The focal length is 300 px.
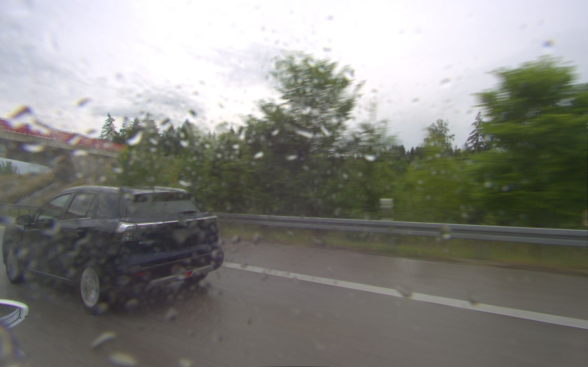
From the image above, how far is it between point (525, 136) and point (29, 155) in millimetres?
40828

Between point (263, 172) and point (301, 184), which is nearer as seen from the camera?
point (301, 184)

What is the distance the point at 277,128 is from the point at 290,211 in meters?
3.45

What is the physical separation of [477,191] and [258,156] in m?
8.83

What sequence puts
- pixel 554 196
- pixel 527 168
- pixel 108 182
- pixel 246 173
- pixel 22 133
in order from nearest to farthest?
pixel 554 196, pixel 527 168, pixel 246 173, pixel 108 182, pixel 22 133

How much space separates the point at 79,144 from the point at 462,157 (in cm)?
3733

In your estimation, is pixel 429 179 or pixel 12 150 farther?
pixel 12 150

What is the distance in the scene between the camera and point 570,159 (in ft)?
25.1

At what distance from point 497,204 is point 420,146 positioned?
111 inches

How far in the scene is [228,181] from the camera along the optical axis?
14554 millimetres

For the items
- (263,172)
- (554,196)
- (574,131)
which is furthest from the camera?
(263,172)

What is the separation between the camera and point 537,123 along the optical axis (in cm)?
774

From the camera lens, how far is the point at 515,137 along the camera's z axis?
8.01 metres

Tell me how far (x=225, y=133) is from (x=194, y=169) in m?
2.55

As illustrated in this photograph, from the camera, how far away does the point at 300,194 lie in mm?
11087

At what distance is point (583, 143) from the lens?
7461 mm

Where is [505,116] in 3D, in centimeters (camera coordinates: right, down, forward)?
(601, -200, 857)

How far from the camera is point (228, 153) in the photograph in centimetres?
1531

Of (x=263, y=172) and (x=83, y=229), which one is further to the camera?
(x=263, y=172)

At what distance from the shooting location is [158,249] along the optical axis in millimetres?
2949

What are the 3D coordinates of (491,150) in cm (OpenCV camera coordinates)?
(600, -113, 916)

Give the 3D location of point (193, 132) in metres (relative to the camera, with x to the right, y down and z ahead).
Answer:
(-5.72, -3.09, 17.06)

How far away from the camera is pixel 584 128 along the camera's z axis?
8.14m
